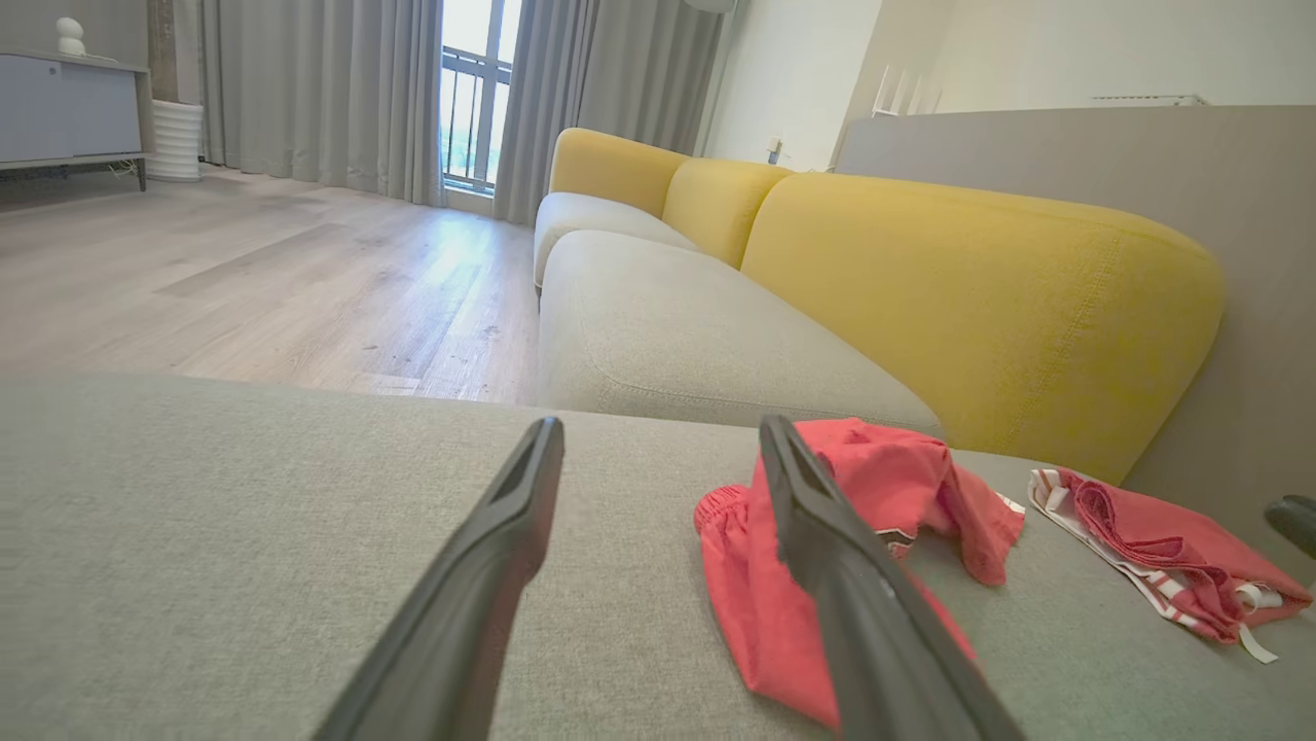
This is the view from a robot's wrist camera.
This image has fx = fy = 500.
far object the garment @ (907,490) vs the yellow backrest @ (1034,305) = yellow backrest
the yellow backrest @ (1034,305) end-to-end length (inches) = 43.5
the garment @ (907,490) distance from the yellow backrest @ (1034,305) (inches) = 24.9
